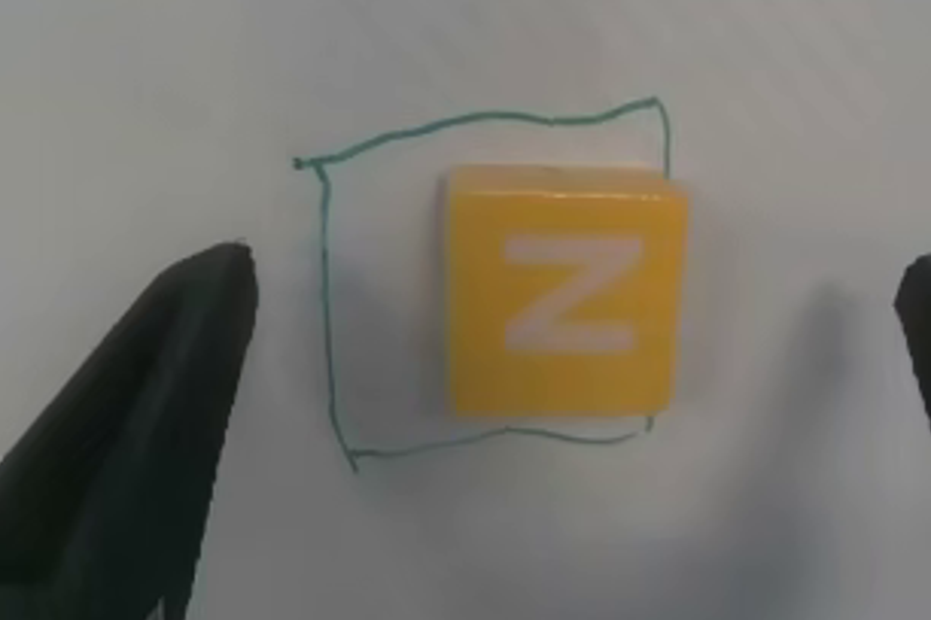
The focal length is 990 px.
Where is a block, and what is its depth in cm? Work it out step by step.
Pixel: (561, 232)
Edges: (448, 290), (679, 290)
Size in the image = 679 - 448 = 231 px
Actual size: about 3.0 cm
Distance = focal length * actual size / size in the image = 990 * 3.0 / 231 = 12.9 cm
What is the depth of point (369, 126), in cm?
13.1
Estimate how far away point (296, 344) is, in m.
0.140
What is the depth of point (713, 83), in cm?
13.2
